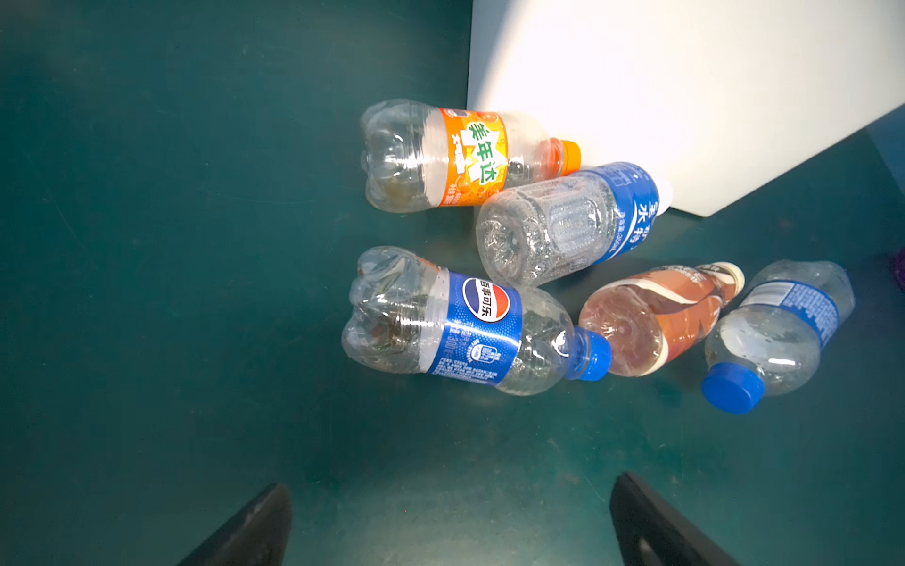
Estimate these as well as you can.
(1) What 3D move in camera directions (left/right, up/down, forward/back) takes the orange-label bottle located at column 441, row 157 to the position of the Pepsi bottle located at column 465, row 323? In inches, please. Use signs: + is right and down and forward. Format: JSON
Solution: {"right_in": 0.5, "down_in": 3.5, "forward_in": -1.2}
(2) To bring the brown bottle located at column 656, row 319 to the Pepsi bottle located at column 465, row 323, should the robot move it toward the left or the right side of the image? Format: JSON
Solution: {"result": "left"}
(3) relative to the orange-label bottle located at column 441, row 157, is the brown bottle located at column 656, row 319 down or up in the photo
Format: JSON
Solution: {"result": "down"}
